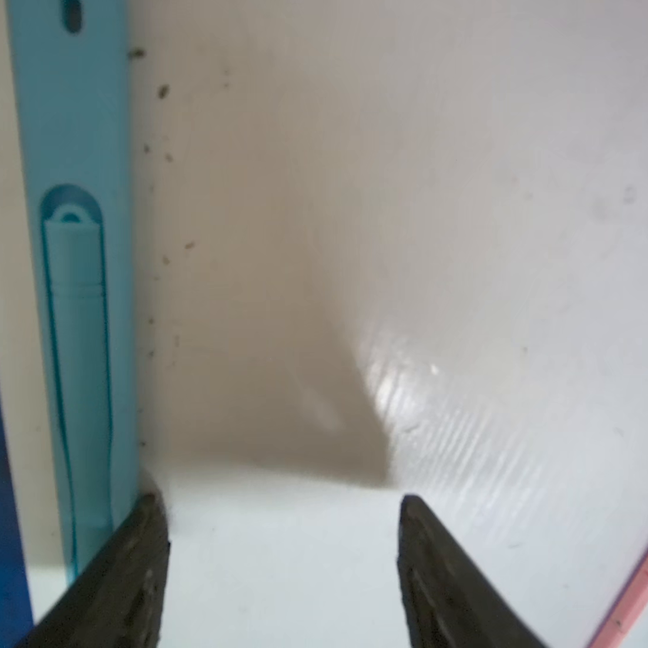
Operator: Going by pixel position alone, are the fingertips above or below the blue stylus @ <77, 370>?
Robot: Below.
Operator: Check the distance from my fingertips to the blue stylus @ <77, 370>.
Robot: Roughly 5.7 cm.
